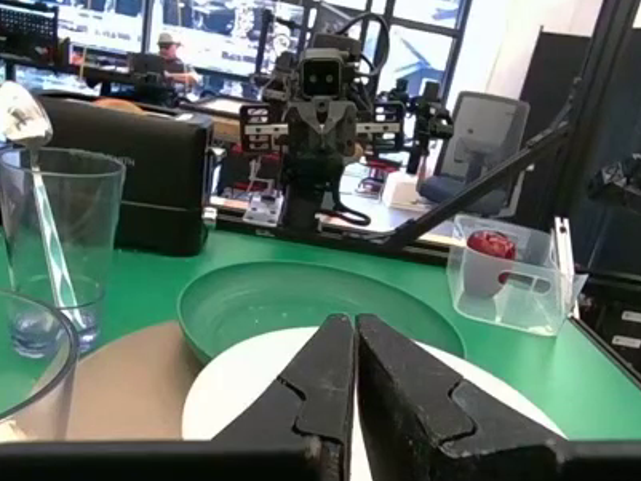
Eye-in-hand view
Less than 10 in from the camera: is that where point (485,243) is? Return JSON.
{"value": false}
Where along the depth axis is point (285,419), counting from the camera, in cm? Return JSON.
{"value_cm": 6.2}
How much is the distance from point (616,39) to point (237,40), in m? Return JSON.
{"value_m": 4.047}
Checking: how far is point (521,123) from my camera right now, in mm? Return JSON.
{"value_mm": 3533}
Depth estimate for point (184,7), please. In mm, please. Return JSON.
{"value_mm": 4278}
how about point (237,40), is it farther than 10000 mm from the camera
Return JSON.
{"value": false}
